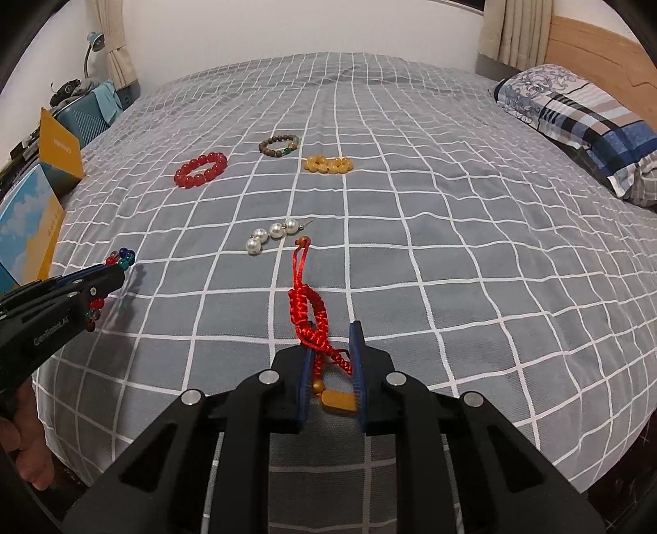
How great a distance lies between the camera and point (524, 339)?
0.13m

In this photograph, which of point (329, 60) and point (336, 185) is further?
point (329, 60)

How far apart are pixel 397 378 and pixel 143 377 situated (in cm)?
14.9

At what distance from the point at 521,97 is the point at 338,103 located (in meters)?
0.62

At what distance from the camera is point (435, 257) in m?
0.18

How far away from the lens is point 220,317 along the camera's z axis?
0.481 feet

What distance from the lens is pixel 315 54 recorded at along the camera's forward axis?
78.7 cm

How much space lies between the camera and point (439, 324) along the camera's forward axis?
14.6 centimetres

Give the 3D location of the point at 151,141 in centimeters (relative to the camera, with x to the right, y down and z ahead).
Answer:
(-41.2, -28.1, 40.3)

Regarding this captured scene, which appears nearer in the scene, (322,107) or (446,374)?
(446,374)

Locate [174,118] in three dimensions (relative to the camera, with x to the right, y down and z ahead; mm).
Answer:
(-469, -434, 530)

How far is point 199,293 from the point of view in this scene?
16.0 centimetres

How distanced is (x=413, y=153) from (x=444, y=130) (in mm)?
158

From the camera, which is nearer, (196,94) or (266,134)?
(266,134)

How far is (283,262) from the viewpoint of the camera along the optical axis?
17.7 centimetres

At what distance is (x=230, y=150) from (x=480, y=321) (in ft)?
1.15

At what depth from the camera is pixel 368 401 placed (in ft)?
0.21

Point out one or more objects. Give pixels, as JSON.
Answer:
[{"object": "red braided cord bracelet", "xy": [309, 312]}]
